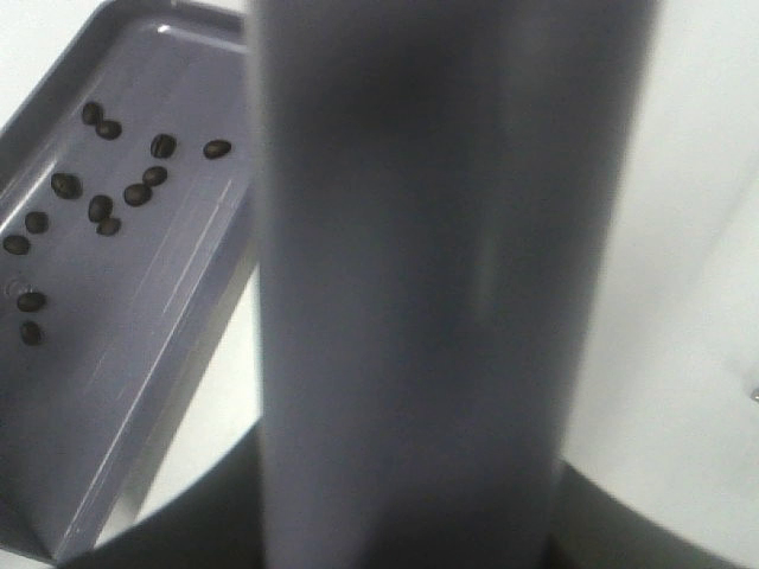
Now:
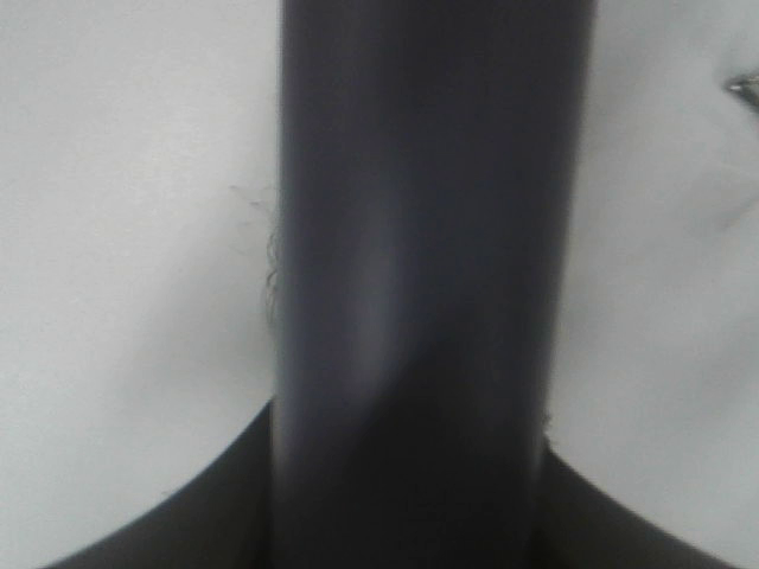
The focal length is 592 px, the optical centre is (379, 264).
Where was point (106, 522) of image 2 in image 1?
out of view
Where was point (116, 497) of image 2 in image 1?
out of view
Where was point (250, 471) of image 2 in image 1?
on the gripper
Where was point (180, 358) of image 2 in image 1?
out of view
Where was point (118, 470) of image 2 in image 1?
out of view
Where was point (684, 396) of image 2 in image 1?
out of view
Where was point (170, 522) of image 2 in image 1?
on the gripper
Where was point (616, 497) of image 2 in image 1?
out of view
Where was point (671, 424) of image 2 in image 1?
out of view
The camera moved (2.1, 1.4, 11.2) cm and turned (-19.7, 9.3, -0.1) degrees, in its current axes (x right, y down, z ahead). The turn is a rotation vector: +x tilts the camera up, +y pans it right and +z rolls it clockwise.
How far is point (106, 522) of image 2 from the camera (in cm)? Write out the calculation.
Same point in image 1: out of view, so can't triangulate
Estimated depth ~ 16.2 cm
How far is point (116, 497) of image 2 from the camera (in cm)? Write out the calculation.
Same point in image 1: out of view, so can't triangulate
Estimated depth ~ 16.0 cm
